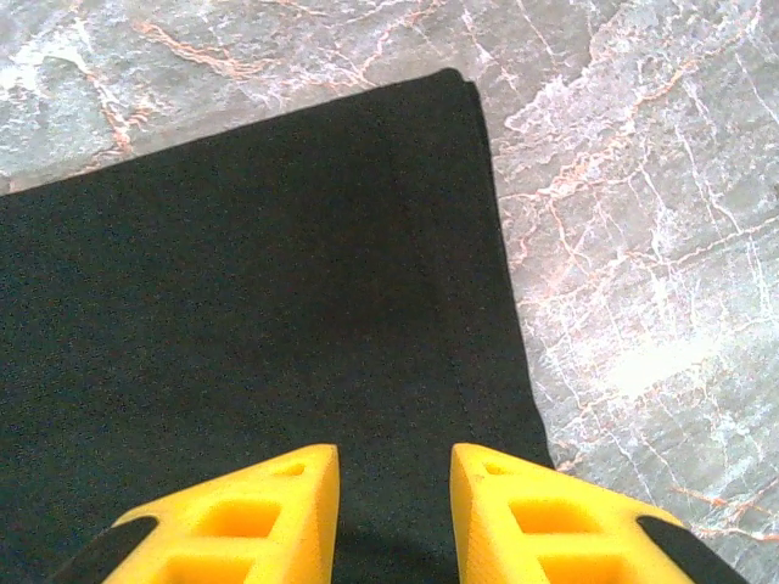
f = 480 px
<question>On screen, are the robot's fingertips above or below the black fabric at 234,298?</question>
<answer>below</answer>
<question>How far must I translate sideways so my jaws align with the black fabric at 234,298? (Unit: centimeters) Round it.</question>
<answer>4 to the left</answer>
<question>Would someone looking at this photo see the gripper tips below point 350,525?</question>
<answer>no</answer>
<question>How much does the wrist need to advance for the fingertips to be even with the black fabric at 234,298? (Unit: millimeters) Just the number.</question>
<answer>46</answer>
